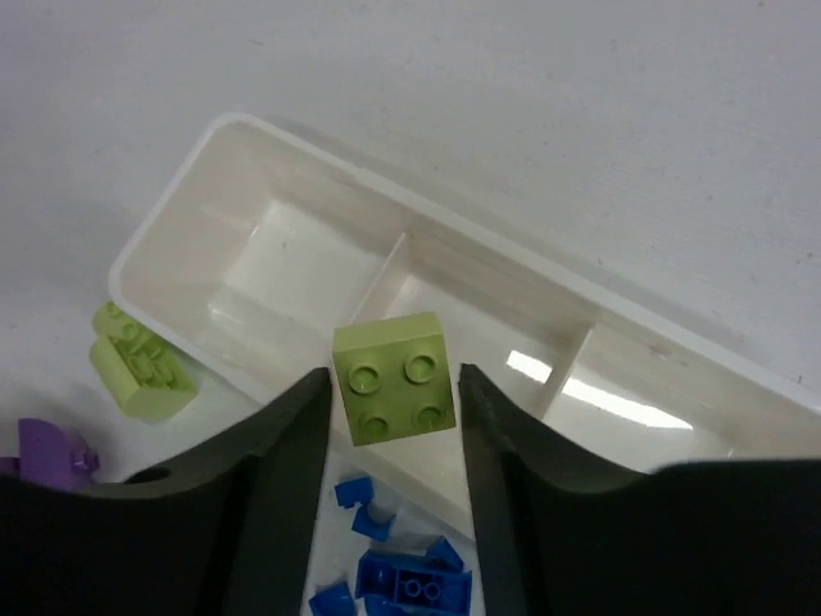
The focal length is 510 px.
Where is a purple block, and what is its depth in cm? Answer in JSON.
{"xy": [58, 461], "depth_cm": 22.7}
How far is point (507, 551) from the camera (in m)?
0.080
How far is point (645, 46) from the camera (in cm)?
26.7
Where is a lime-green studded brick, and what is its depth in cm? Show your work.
Location: (391, 359)
Endpoints: (383, 322), (405, 436)
Apparent size = √((405 - 383)² + (436 - 322)²) = 116 px
Actual size ≈ 3.3 cm
Depth = focal length · actual size / apparent size = 510 · 3.3 / 116 = 14.5 cm
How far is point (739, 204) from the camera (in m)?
0.243
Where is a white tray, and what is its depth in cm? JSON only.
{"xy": [275, 243], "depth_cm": 26.7}
